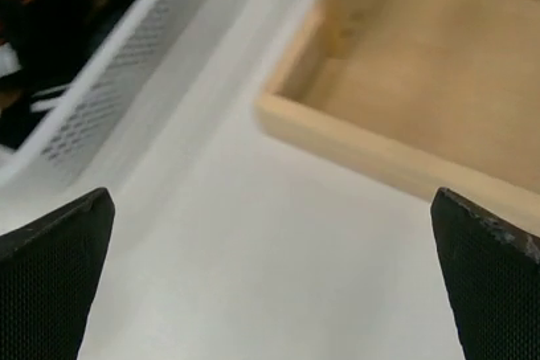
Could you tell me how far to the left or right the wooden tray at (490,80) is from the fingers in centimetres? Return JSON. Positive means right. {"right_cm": 18.0}
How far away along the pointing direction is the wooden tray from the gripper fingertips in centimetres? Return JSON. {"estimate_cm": 23.1}
